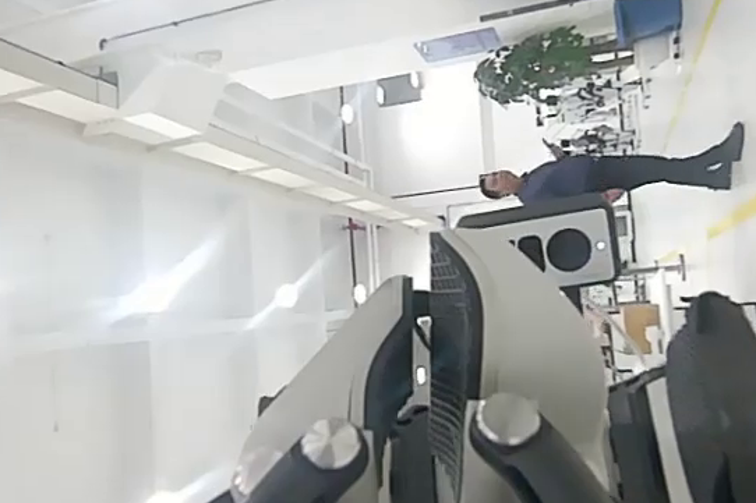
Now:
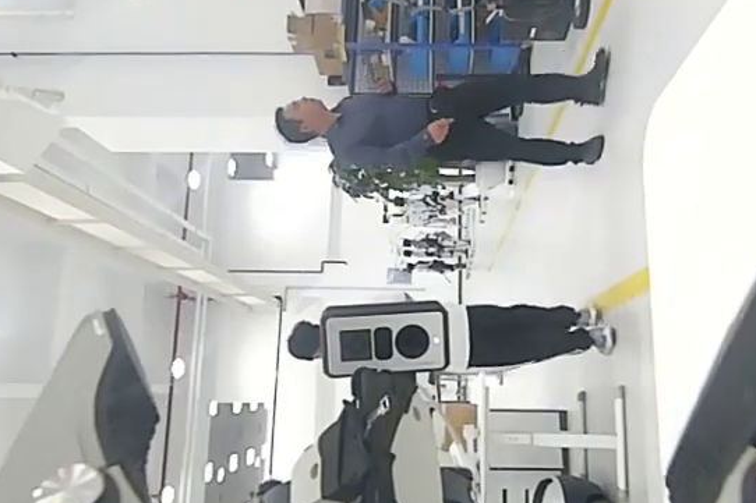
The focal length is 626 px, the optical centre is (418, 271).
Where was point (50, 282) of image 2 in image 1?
[240, 228]
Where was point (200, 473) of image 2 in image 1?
hidden
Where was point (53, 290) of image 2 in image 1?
[243, 235]
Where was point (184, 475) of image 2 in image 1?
hidden
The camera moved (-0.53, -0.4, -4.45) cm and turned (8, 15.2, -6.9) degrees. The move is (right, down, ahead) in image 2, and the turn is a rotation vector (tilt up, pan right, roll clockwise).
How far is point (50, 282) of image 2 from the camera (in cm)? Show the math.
Same point in image 1: (240, 228)
Lens distortion: small
Corrected for the turn = (240, 228) rotated by (-8, -15.2, 6.9) degrees = (44, 281)
Disparity in x = 44 - 50 = -6 px, too small to triangulate
Depth ≈ 563.9 cm
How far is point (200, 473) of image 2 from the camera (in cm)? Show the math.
Same point in image 1: hidden, so can't triangulate
Depth ≈ 664.5 cm
